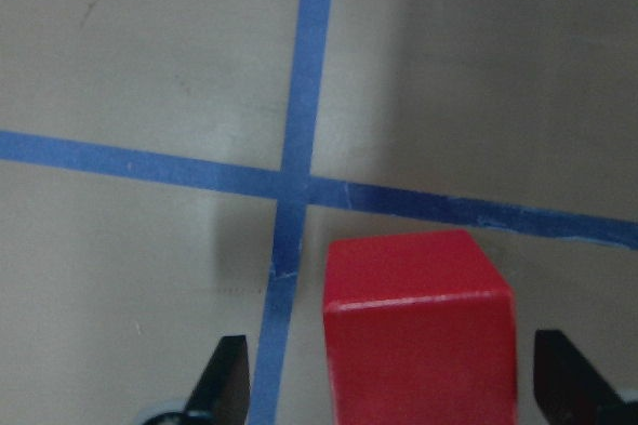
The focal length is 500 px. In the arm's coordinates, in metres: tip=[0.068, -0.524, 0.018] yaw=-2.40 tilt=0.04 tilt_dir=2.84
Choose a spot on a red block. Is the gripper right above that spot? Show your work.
Red block: pixel (419, 306)
Where the gripper would land: (387, 347)
Error right in the image ≈ 0.006 m
Error up in the image ≈ 0.026 m
Image right, in the arm's axes = (cos(yaw), sin(yaw)) = (cos(-2.40), sin(-2.40)) = (-0.737, -0.675)
Image up, in the arm's axes = (-sin(yaw), cos(yaw)) = (0.675, -0.737)
Move = error right × image right + error up × image up = 0.006 × (-0.737, -0.675) + 0.026 × (0.675, -0.737) = (0.013, -0.023) m
New position = tip + move = (0.068, -0.524) + (0.013, -0.023) = (0.081, -0.547) m
Length of the move = √(0.013² + (-0.023)²) = 0.026 m
Lined up (within 0.02 m)? 0.026 ≥ 0.02, so no
